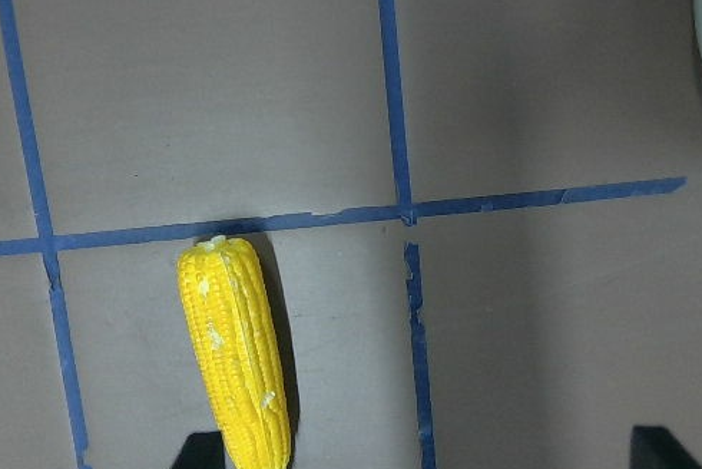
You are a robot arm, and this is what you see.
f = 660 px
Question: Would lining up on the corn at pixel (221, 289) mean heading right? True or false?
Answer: False

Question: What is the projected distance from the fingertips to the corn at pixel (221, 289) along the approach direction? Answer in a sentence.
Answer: Measured along the approach axis, the fingertips are short of the corn at pixel (221, 289) by 23.8cm.

